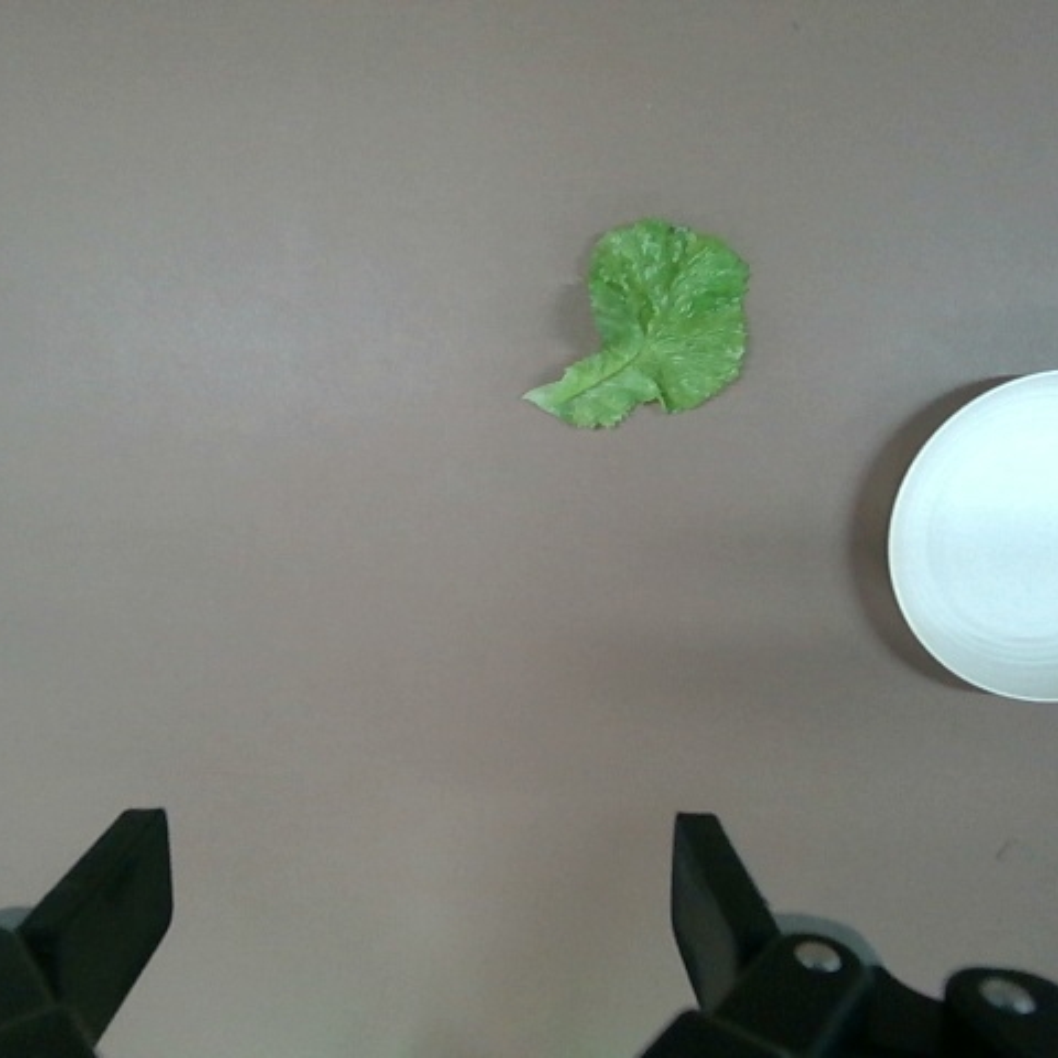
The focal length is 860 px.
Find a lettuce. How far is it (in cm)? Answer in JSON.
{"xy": [666, 281], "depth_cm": 58.4}
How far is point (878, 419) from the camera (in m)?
0.590
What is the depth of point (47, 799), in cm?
67.1
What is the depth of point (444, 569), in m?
0.625
